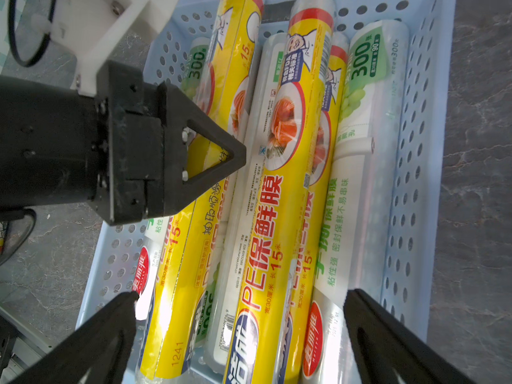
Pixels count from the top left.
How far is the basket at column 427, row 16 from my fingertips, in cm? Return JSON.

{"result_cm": 23.5}

